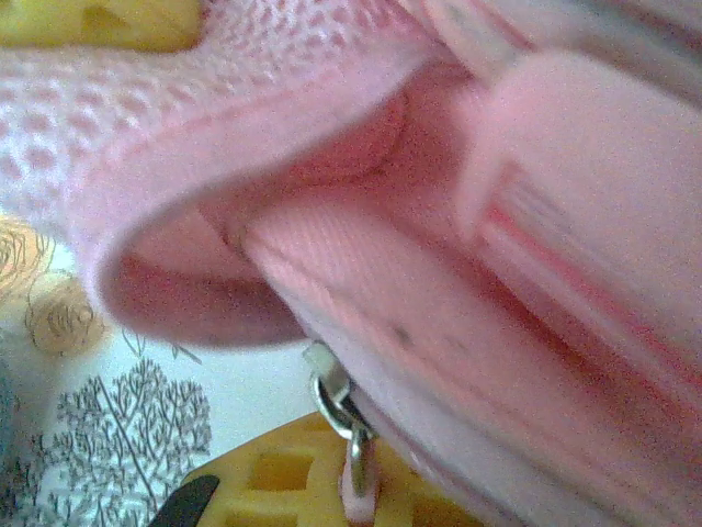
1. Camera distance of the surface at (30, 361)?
It's roughly 4.8 inches from the lens.
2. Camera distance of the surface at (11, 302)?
It's roughly 5.2 inches from the lens.
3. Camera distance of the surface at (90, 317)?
It's roughly 5.0 inches from the lens.
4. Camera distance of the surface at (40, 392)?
It's roughly 4.6 inches from the lens.
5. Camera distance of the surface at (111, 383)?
It's roughly 4.6 inches from the lens.
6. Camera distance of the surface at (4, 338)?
It's roughly 5.0 inches from the lens.
